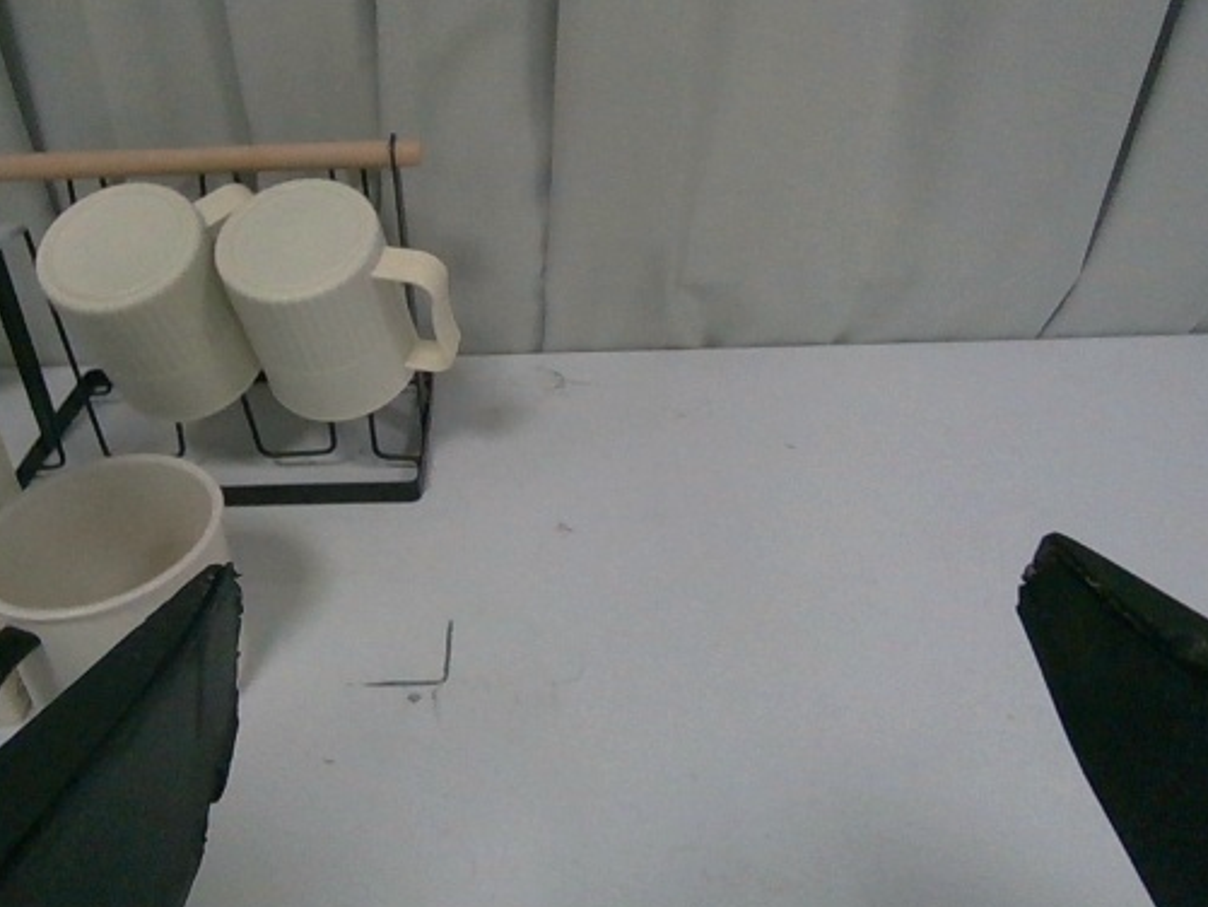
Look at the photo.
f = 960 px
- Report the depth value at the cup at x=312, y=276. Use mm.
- About 419 mm from the camera.
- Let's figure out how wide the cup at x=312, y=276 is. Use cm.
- That'd be about 8.9 cm.
